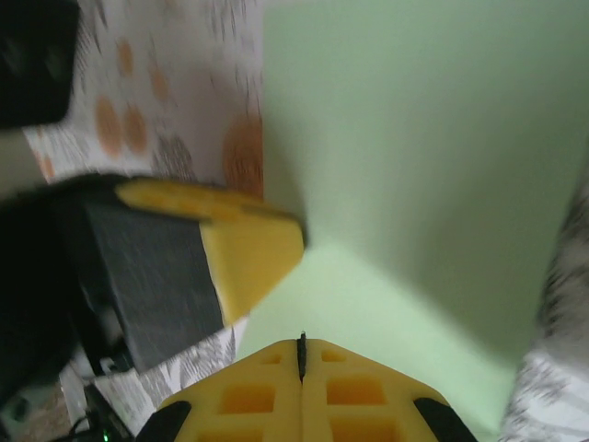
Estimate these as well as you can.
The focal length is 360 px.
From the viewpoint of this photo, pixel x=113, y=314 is 119 mm away.
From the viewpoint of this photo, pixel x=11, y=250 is 96 mm away.
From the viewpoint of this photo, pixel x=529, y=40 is 75 mm away.
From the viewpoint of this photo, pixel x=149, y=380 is 302 mm away.
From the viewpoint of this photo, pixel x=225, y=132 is 153 mm away.
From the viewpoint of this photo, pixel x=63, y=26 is 115 mm away.
